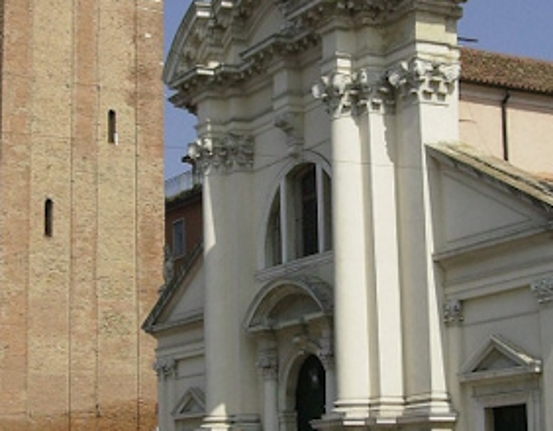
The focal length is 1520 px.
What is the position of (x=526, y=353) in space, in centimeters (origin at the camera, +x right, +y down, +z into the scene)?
(438, 242, 2660)

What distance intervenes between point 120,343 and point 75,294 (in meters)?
2.19

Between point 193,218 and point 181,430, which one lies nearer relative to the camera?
point 181,430

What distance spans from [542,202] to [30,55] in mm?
24585

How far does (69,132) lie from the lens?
47.3 metres

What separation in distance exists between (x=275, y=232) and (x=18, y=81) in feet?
50.5

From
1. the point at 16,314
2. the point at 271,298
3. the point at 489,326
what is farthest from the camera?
the point at 16,314

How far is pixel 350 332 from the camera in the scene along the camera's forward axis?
29.5 m

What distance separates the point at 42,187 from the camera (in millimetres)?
46637

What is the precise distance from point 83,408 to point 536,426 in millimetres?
22728

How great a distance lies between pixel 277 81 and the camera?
33.4m

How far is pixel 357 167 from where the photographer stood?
3008 cm

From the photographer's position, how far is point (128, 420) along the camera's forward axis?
47.2 m

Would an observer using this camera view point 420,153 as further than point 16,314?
No

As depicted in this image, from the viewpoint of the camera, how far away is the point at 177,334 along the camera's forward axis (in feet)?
126

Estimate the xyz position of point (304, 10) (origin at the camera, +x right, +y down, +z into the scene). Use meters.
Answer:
(0.59, -4.26, 31.47)

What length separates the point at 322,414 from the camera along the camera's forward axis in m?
31.8

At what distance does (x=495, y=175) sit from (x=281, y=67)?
7531mm

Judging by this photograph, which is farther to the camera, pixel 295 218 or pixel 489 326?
pixel 295 218

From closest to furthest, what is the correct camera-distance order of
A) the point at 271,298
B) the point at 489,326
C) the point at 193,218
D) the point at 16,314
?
the point at 489,326, the point at 271,298, the point at 16,314, the point at 193,218

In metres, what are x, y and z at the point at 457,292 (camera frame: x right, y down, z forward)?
(3.39, 1.45, 28.38)

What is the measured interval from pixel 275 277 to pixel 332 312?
301cm

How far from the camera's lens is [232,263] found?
34.7 meters
